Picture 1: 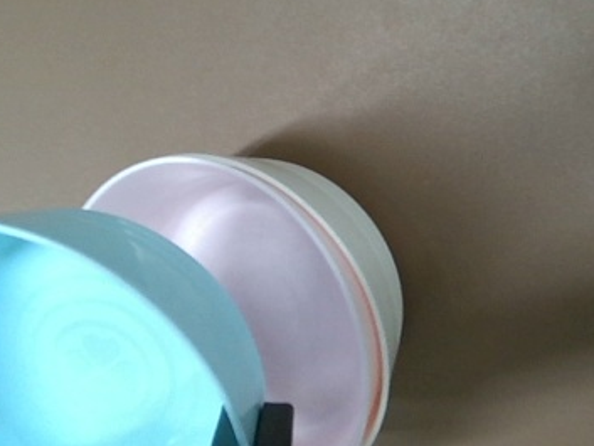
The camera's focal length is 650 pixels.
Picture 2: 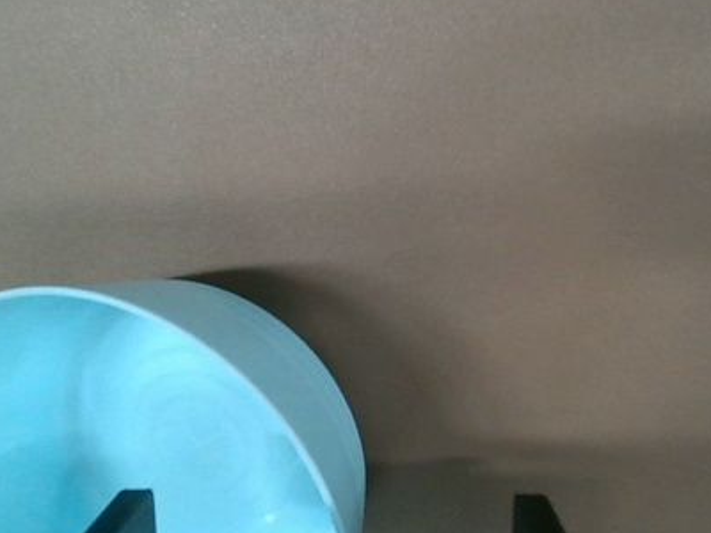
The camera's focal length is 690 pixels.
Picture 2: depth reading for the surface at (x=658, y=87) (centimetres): 13.9
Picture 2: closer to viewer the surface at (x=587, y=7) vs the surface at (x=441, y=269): surface at (x=587, y=7)
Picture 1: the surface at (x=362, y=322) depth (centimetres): 19.3
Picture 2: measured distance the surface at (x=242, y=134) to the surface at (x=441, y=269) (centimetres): 5.9
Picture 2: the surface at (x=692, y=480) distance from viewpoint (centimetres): 15.8
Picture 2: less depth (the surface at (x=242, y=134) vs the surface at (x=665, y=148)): surface at (x=665, y=148)
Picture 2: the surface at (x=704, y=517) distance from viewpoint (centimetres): 15.9
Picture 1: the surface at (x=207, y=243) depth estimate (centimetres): 24.9
